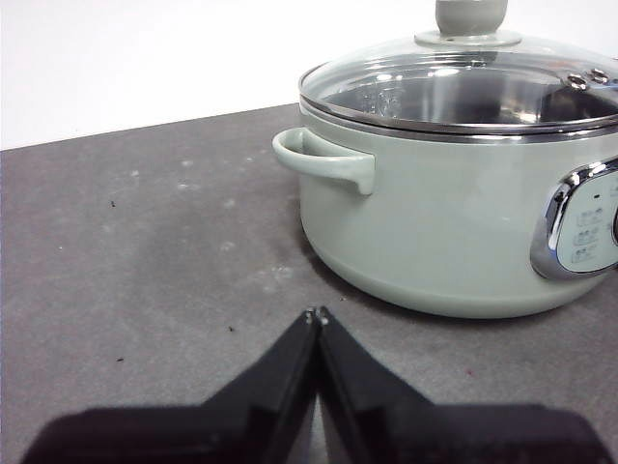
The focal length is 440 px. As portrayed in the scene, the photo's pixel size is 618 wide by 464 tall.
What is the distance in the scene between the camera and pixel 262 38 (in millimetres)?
749

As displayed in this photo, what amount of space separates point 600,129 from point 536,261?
7.8 centimetres

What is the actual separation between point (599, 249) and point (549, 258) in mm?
33

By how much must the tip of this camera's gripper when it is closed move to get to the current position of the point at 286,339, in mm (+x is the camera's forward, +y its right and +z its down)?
(-25, -7, -1)

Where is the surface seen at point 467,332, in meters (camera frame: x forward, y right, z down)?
(0.295, 0.101, 0.067)

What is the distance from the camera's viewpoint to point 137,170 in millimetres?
561

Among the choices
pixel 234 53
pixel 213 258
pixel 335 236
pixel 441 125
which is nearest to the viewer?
pixel 441 125

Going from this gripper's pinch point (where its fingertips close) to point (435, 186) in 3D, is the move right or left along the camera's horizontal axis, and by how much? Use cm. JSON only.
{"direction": "right", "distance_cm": 6.7}

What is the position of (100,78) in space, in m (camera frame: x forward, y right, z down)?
(0.686, -0.335, -0.239)

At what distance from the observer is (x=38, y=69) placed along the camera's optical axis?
2.113 ft

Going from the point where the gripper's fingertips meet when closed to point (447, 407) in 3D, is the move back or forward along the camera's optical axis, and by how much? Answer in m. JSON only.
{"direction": "back", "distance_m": 0.075}

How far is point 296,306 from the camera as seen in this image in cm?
32.6

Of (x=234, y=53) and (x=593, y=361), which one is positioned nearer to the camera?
(x=593, y=361)

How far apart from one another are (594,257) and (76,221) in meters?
0.456

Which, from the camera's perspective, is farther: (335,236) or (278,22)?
(278,22)

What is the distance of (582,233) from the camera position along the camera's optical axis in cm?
24.9

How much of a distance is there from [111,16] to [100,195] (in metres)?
0.319

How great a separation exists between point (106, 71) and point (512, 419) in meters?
0.769

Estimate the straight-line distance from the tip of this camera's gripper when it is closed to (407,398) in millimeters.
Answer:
55

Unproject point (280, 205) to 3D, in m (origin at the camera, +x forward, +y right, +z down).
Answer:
(0.459, -0.037, -0.028)

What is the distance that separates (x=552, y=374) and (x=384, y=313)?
108 millimetres

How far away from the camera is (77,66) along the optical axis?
2.178ft

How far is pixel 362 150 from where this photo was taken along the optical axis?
10.20 inches

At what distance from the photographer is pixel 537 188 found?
0.775 ft

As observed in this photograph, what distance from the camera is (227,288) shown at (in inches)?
13.76

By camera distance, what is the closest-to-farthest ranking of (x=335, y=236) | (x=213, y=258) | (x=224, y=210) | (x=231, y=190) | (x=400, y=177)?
1. (x=400, y=177)
2. (x=335, y=236)
3. (x=213, y=258)
4. (x=224, y=210)
5. (x=231, y=190)

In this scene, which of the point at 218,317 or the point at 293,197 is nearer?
the point at 218,317
